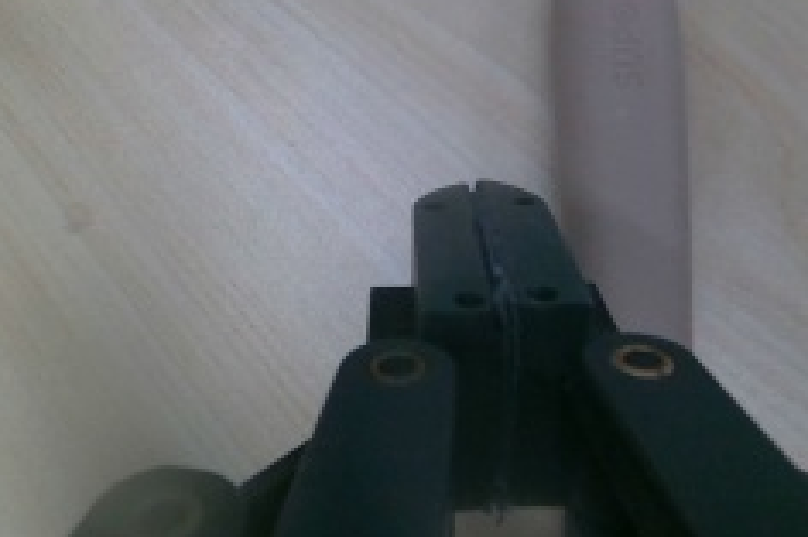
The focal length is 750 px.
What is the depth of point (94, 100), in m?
0.15
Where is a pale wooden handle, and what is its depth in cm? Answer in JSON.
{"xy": [617, 83], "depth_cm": 13.1}
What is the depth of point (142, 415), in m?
0.13
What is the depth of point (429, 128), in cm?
14.4
